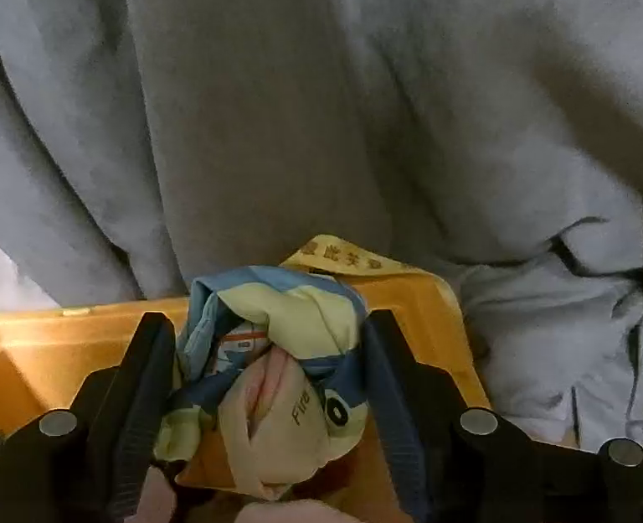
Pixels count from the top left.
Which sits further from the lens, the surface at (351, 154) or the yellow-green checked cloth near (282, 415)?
surface at (351, 154)
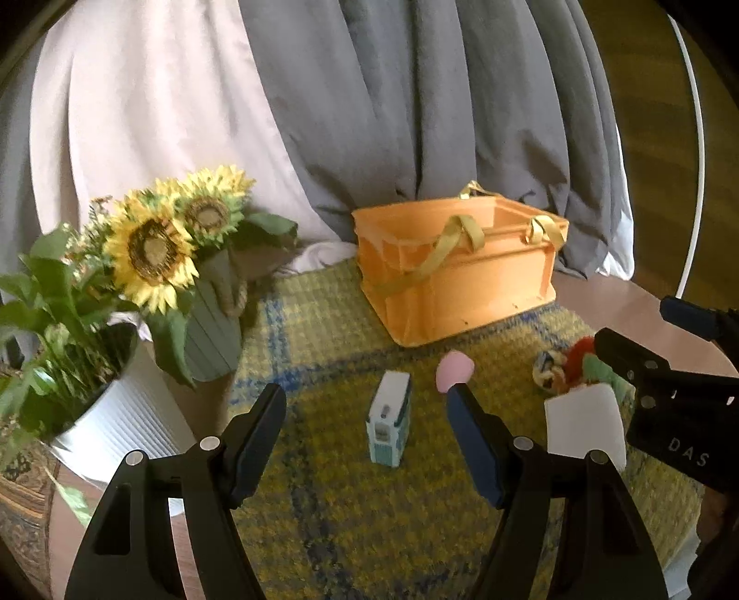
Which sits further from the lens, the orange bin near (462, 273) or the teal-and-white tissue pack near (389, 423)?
orange bin
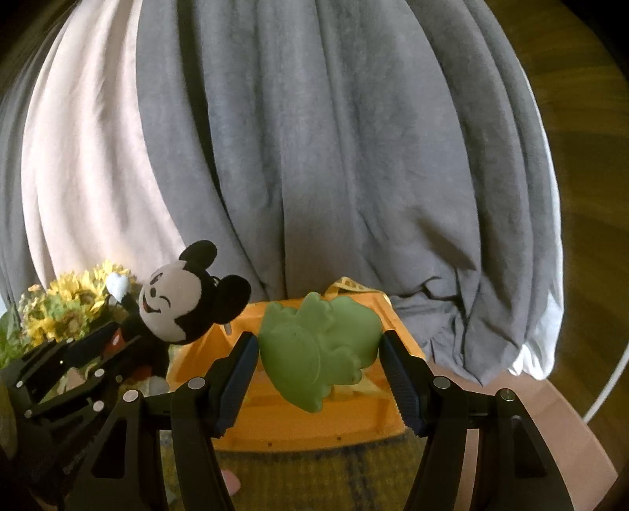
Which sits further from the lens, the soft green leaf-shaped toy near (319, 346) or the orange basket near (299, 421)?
orange basket
